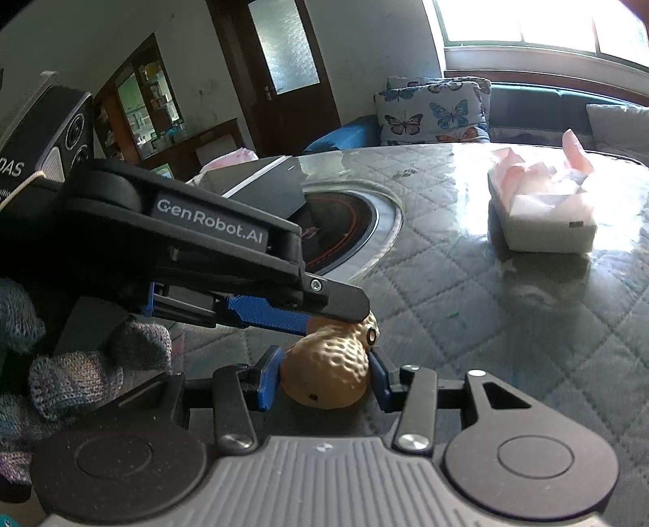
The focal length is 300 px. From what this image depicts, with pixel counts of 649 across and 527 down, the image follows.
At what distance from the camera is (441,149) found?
0.46m

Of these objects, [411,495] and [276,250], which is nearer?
[411,495]

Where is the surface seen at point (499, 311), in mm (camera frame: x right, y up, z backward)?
(116, -24, -171)

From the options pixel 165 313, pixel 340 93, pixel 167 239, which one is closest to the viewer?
pixel 167 239

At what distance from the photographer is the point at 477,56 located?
5.308ft

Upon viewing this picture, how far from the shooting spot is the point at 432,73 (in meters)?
1.47

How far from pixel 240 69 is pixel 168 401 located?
107.48 inches

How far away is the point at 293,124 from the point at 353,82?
731 millimetres

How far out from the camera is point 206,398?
0.271 feet

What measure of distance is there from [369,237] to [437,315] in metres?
0.12

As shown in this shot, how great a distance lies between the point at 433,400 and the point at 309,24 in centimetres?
230.9

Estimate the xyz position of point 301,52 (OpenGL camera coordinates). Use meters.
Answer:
(-0.180, 1.846, -1.974)

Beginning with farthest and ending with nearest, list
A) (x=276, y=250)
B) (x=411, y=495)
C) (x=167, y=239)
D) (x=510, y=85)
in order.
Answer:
(x=510, y=85), (x=276, y=250), (x=167, y=239), (x=411, y=495)

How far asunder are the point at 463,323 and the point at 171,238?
0.17 metres

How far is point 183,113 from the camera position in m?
2.46

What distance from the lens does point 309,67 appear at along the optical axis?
2037 millimetres

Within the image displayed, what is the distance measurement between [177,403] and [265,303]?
0.10 metres

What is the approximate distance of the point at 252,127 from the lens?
2311 millimetres

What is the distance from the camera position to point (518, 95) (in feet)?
3.89

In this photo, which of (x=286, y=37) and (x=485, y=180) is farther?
(x=286, y=37)

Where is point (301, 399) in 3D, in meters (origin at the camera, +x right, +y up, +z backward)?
(-0.009, -0.053, -0.121)

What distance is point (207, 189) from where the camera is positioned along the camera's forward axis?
46.2cm

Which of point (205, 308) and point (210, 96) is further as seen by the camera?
point (210, 96)
